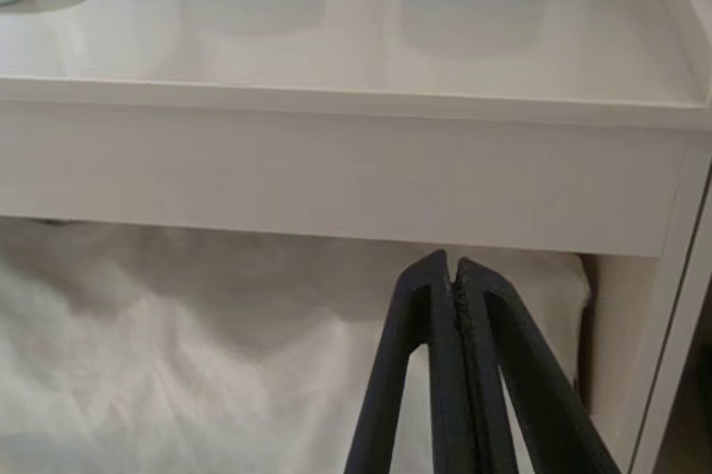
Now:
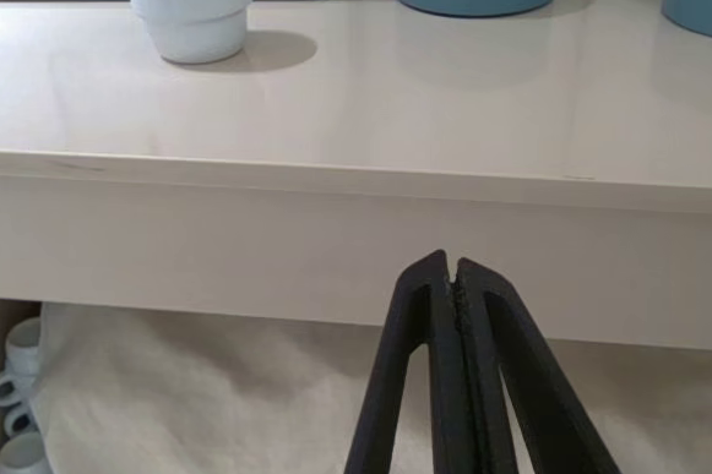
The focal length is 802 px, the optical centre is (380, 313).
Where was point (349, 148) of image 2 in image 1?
[72, 67]
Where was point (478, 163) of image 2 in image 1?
[168, 76]
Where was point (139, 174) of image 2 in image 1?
out of view
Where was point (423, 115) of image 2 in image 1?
[148, 44]
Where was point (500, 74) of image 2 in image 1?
[233, 15]
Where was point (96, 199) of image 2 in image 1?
out of view
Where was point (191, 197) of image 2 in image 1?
out of view
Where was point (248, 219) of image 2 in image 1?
out of view
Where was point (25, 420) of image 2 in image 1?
out of view
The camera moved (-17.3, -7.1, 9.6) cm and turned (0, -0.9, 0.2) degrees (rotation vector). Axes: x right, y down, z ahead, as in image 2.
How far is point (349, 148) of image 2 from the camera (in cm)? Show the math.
Same point in image 1: (72, 67)
Lens distortion: small
Without the rotation = (72, 67) rotated by (0, 0.9, -0.2) degrees = (86, 69)
Disparity in x = 86 - 349 = -263 px
Pixels from centre = 86 - 380 = -294 px
Depth = (focal length * move right - pixels from centre * move ahead) / disparity = (802 * (-17.3) - (-294) * 9.6) / (-263) = (-13874.6 - (-2822.4)) / (-263) = -11052.2 / (-263) = 42.0 cm
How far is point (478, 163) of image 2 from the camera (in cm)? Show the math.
Same point in image 1: (168, 76)
Lens distortion: small
Without the rotation = (168, 76) rotated by (0, 0.9, -0.2) degrees = (181, 78)
Disparity in x = 181 - 478 = -297 px
Pixels from centre = 181 - 380 = -199 px
Depth = (focal length * move right - pixels from centre * move ahead) / disparity = (802 * (-17.3) - (-199) * 9.6) / (-297) = (-13874.6 - (-1910.4)) / (-297) = -11964.2 / (-297) = 40.3 cm
